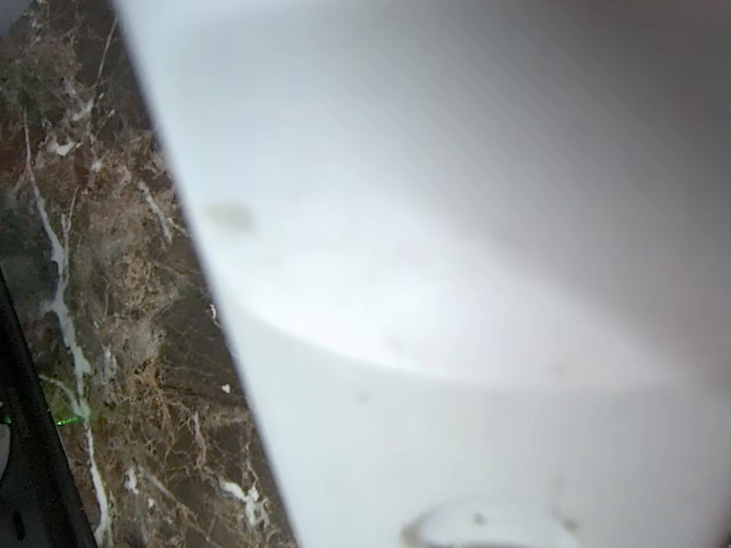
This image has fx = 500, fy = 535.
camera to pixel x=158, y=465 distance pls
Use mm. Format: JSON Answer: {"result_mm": 266}
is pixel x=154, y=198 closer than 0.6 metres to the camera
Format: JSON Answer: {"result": true}
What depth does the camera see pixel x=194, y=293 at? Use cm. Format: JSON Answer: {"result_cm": 28}
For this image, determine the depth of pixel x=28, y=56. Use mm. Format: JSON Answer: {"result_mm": 423}
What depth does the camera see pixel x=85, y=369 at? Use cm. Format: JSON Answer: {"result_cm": 31}
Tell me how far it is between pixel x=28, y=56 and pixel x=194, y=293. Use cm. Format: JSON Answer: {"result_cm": 25}
